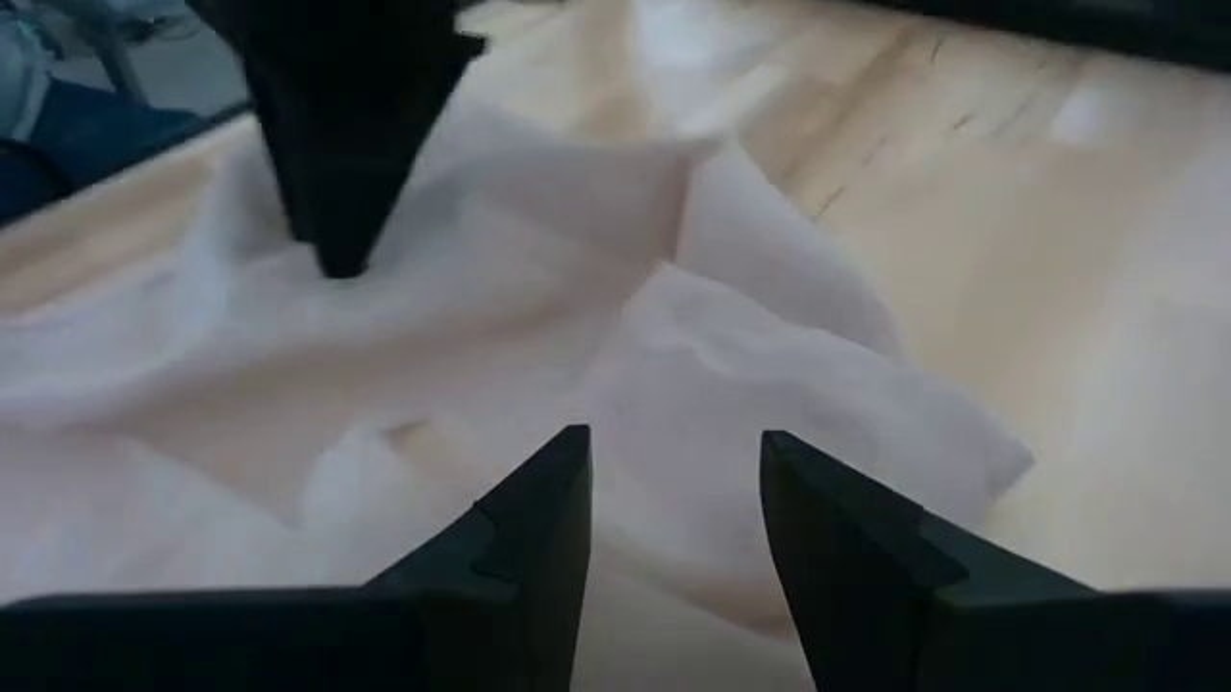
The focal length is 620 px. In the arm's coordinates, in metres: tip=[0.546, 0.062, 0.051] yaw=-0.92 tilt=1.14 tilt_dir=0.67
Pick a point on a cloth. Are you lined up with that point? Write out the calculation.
Cloth: at (266, 416)
Going straight down, the gripper lands at: (666, 565)
Error right in the image: about -0.114 m
Error up in the image: about 0.047 m
Image right, in the arm's axes = (cos(yaw), sin(yaw)) = (cos(-0.92), sin(-0.92)) = (0.606, -0.796)
Image up, in the arm's axes = (-sin(yaw), cos(yaw)) = (0.796, 0.606)
Move = error right * image right + error up * image up = -0.114 * (0.606, -0.796) + 0.047 * (0.796, 0.606) = (-0.032, 0.119) m
New position = tip + move = (0.546, 0.062) + (-0.032, 0.119) = (0.514, 0.181) m
Length of the move = sqrt((-0.032)^2 + 0.119^2) = 0.123 m
Lined up (within 0.02 m)? 0.123 >= 0.02, so no
